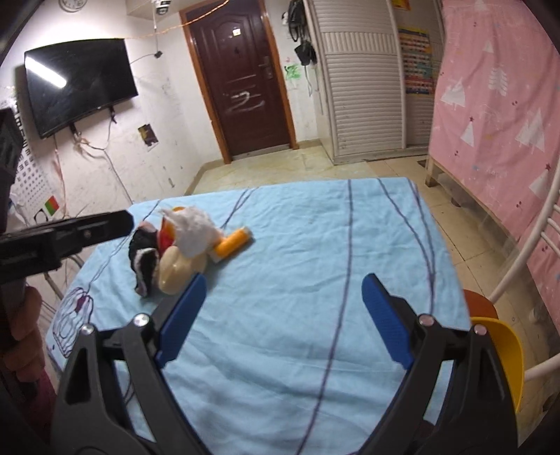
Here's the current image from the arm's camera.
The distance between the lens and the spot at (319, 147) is 2.3m.
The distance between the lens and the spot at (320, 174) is 1.9m.
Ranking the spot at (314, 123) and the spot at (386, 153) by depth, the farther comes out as the spot at (314, 123).
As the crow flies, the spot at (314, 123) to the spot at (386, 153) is 0.9m.
